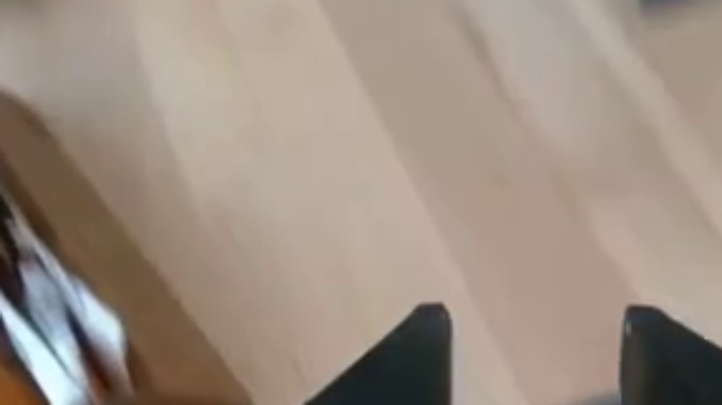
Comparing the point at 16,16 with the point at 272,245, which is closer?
the point at 272,245

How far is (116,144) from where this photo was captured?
0.410m

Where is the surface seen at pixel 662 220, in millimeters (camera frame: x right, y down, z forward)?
(97, 6, 253)

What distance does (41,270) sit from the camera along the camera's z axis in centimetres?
29.7

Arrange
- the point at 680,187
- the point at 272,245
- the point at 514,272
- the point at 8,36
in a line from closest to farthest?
the point at 680,187
the point at 514,272
the point at 272,245
the point at 8,36

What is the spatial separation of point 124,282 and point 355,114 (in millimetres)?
111

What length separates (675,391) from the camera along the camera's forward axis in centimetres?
8.3

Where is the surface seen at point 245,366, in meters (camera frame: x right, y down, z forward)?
(-0.044, 0.064, 0.327)

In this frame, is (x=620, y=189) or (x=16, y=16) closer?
(x=620, y=189)

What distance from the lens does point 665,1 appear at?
0.276 metres

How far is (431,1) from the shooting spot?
1.090 ft

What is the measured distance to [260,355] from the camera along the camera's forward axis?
0.324m

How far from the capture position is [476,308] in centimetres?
28.0

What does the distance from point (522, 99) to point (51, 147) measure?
0.236 metres

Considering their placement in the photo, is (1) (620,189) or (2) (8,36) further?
(2) (8,36)

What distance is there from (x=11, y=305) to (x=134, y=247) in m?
0.084

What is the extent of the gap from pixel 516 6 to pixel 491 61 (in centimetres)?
2.4

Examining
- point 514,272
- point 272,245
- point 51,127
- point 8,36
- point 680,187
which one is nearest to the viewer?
point 680,187

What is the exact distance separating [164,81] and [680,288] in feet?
0.864

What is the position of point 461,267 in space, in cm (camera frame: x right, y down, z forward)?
(3.6, 2.3, 28.8)

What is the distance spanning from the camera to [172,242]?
1.212 ft

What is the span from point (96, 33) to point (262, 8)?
0.111 metres

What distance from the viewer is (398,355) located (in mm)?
89
